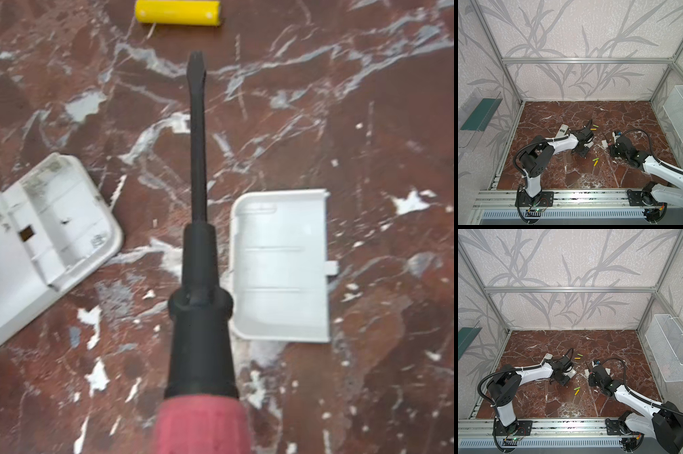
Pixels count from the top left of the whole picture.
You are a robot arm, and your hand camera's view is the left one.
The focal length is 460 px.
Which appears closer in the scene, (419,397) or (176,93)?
(419,397)

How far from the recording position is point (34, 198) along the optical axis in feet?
0.66

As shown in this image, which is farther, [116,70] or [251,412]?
[116,70]

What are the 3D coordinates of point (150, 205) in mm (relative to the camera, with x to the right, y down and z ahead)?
(-35, -8, 206)

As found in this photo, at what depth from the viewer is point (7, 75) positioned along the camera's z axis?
0.24m

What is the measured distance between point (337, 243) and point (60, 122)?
0.479 feet

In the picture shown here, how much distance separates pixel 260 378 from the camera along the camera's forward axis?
6.91 inches

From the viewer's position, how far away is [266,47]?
0.22 metres

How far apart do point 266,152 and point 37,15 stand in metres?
0.15

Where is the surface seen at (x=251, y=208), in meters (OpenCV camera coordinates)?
(0.009, -0.007, 0.191)

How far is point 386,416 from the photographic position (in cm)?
16.5

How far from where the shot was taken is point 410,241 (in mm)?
182

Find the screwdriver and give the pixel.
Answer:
[201,270]

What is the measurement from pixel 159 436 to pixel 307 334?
98 mm

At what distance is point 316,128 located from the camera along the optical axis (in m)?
0.20

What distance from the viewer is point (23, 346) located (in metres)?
0.20

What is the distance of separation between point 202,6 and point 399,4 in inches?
3.52

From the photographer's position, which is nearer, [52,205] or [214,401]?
[214,401]
